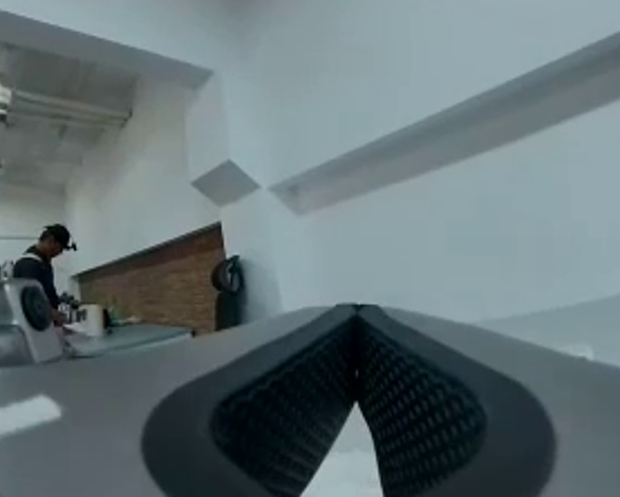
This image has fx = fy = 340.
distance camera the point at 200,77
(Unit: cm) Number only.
167.9

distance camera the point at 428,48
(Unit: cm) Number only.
101.3

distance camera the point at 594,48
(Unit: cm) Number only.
67.6

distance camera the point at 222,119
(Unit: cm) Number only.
159.9

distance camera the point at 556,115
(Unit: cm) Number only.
90.3

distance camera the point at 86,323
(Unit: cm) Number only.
283.9

